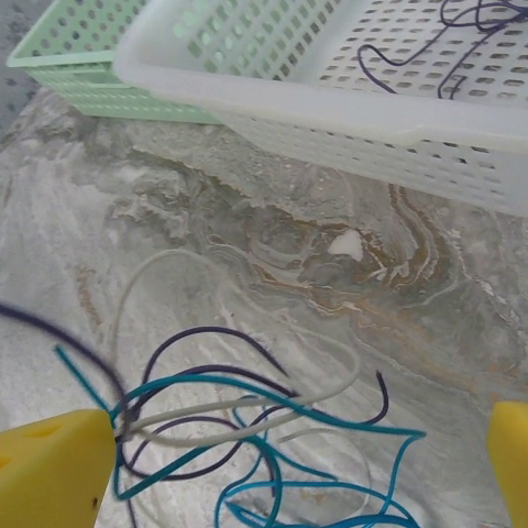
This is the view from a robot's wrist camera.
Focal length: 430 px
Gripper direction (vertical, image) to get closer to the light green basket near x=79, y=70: up.
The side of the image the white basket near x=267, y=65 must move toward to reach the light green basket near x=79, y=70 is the left.
